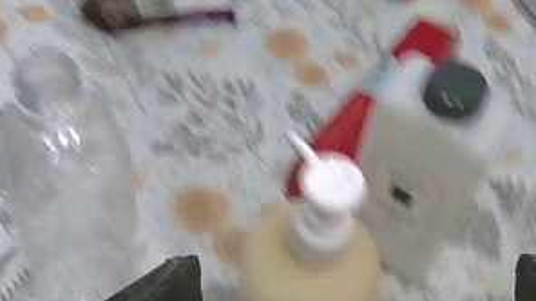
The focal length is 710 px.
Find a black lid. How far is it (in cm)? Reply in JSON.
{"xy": [457, 87], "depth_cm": 38.3}
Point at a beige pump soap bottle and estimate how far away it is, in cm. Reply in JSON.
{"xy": [312, 269], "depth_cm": 36.4}
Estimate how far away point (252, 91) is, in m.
0.588
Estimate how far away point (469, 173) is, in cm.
39.8
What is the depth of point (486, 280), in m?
0.529
